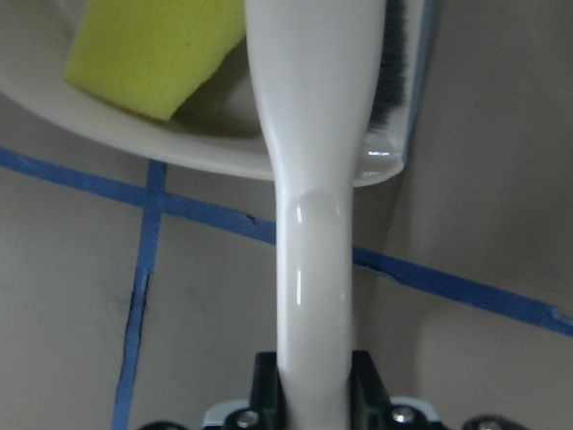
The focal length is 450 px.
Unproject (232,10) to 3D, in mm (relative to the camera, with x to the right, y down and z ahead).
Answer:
(-17, -67, 146)

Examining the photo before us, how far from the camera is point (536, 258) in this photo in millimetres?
165

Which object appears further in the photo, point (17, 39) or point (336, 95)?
point (17, 39)

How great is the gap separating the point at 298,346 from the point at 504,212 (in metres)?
0.091

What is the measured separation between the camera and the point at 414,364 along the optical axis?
18.5cm

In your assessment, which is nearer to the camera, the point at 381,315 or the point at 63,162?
the point at 381,315

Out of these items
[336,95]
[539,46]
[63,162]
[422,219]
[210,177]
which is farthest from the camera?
[63,162]

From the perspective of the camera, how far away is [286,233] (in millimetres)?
132

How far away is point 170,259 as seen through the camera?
214 millimetres

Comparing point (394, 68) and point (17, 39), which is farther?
point (17, 39)

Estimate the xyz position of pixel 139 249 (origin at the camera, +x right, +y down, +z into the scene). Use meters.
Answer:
(-0.072, 0.017, 0.219)

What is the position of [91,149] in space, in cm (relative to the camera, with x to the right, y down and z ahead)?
(-9.3, -3.1, 21.4)

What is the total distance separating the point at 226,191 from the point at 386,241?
72 millimetres

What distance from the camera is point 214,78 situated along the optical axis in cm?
18.6

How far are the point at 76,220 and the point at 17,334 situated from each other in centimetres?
8.5

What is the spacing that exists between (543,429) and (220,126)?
177 millimetres

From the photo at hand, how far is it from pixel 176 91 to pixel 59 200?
0.334 feet

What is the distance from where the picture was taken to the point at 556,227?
0.161 m

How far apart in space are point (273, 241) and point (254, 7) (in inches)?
3.91

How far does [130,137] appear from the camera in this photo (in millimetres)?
189

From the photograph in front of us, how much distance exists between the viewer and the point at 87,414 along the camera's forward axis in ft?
0.823

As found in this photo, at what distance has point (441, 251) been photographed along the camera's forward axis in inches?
6.84

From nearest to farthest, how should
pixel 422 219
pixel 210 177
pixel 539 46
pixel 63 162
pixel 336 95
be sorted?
pixel 336 95, pixel 539 46, pixel 422 219, pixel 210 177, pixel 63 162
